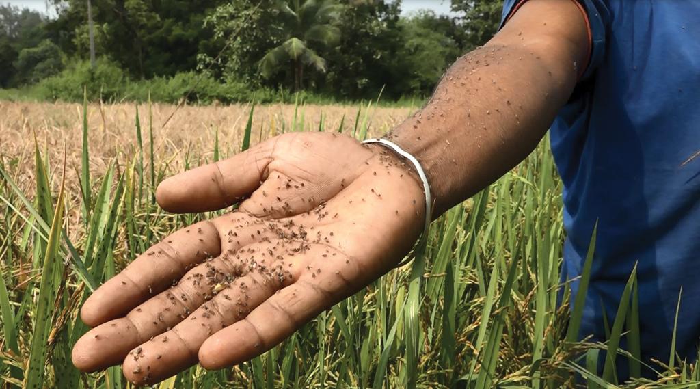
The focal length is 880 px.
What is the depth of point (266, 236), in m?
0.53
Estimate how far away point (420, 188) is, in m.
0.51
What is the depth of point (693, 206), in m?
0.60
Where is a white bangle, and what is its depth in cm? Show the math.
Position in the image: (422, 178)
Edge pixels: (396, 143), (426, 237)
Size in pixels = √((426 - 396)² + (237 - 143)²) = 99 px
Actual size ≈ 5.8 cm
Depth = focal length · actual size / size in pixels = 880 · 5.8 / 99 = 51.6 cm
